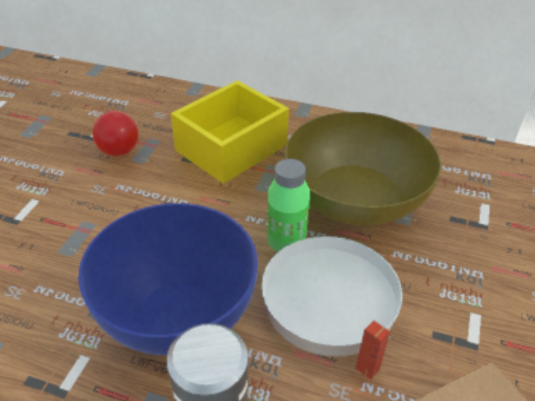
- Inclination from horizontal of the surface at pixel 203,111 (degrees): 90
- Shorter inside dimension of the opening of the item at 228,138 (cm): 8.0
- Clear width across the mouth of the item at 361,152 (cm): 16.9
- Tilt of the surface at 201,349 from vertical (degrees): 90
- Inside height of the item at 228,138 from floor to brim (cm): 5.0
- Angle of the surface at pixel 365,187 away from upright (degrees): 90
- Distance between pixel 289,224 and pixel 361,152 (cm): 18.9
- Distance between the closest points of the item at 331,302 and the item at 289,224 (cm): 0.4
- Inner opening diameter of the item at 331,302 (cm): 13.3
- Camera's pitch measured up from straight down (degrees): 48
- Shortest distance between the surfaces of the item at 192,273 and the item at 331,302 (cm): 2.3
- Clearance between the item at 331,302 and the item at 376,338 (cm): 0.5
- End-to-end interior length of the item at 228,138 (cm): 9.8
